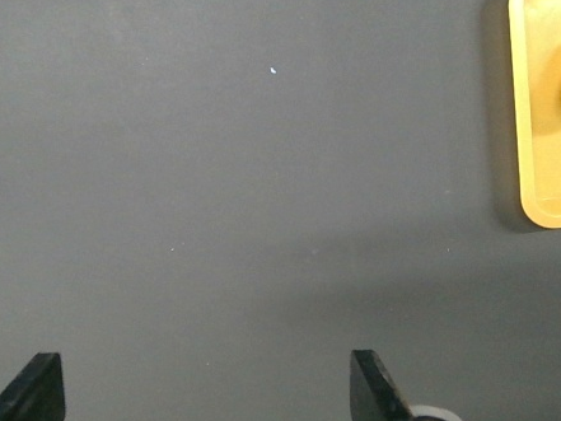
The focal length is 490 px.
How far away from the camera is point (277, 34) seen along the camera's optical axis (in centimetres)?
51.1

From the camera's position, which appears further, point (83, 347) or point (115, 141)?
point (83, 347)

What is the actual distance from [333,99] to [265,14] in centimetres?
11.4

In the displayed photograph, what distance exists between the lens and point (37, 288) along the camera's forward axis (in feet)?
1.818

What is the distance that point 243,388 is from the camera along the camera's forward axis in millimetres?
586

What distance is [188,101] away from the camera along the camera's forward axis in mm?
520

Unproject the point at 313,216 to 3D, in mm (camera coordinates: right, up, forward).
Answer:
(35, -7, 550)

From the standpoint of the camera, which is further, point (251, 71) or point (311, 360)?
point (311, 360)

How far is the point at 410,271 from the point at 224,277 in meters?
0.208

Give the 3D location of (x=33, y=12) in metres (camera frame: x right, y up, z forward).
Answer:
(-0.262, 0.211, 0.496)

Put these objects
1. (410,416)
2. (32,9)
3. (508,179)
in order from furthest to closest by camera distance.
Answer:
(508,179) → (32,9) → (410,416)

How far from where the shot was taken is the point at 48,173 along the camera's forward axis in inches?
20.84

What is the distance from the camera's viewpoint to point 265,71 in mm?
518

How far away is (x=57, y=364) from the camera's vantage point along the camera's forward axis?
0.144 m

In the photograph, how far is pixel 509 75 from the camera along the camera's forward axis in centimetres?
52.8

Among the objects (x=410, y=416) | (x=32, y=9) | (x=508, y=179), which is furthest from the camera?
(x=508, y=179)

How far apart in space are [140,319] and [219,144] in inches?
8.82

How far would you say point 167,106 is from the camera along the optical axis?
1.708ft

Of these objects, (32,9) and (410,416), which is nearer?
(410,416)

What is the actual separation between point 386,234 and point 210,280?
0.203m

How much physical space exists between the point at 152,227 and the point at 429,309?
1.071ft

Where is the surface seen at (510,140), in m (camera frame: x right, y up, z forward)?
(0.243, 0.075, 0.541)

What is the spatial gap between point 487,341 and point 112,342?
0.433 m
